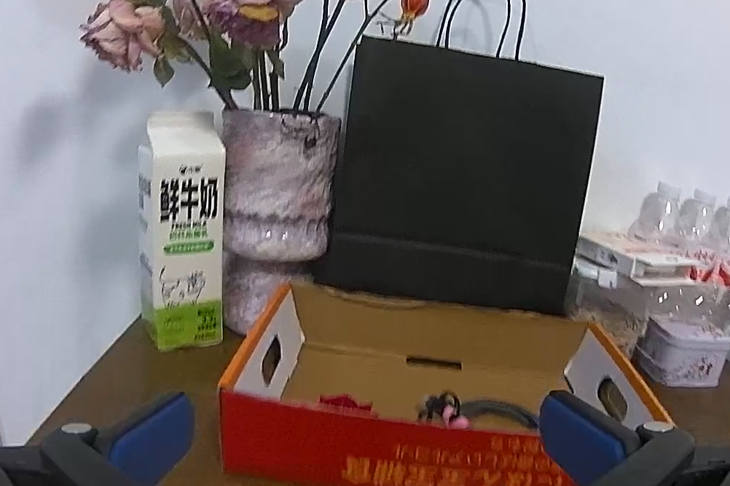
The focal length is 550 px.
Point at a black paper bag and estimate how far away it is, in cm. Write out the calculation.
Pixel: (461, 182)
Endpoints: (438, 301), (481, 55)
Size in pixels = √((481 - 438)² + (301 - 55)²) = 250 px
Physical size ≈ 25.3 cm
Distance = focal length · physical size / size in pixels = 550 · 25.3 / 250 = 55.7 cm
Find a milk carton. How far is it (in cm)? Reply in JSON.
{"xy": [181, 156], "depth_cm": 47.2}
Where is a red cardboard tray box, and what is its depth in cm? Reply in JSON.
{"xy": [376, 353], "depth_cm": 56.6}
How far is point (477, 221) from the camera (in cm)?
54.0
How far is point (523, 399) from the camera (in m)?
0.514
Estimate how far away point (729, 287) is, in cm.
61.9
